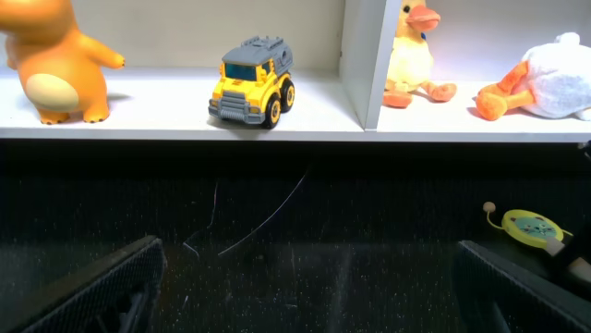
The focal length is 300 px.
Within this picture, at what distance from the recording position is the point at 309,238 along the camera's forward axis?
0.989ft

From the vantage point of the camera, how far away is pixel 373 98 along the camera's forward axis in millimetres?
279

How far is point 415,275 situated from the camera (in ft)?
0.879

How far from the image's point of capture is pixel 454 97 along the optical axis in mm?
369

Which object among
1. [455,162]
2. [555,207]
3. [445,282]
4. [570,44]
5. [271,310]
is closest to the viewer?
[271,310]

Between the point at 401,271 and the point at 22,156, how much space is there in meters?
0.500

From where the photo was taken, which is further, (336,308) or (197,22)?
(197,22)

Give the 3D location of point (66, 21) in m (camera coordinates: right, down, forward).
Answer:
(-0.188, -0.123, 0.251)

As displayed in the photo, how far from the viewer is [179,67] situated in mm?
449

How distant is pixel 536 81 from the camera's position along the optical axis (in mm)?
306

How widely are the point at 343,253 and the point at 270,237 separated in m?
0.074

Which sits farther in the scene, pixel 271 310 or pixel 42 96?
pixel 42 96

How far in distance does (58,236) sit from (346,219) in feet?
0.965

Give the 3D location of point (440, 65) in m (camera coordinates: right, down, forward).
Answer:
(0.209, -0.141, 0.411)

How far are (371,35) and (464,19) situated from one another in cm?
18.9

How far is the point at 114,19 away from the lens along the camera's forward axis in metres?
0.416

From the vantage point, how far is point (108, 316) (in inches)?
2.90

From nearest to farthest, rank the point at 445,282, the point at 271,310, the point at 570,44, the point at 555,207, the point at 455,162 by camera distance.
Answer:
the point at 271,310, the point at 445,282, the point at 570,44, the point at 555,207, the point at 455,162

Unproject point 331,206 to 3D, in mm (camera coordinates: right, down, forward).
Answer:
(48, 45, 342)

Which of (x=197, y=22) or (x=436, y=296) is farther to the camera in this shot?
(x=197, y=22)

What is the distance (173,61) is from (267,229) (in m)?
0.304

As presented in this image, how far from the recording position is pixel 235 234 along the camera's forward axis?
0.304 metres

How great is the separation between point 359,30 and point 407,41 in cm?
6.3
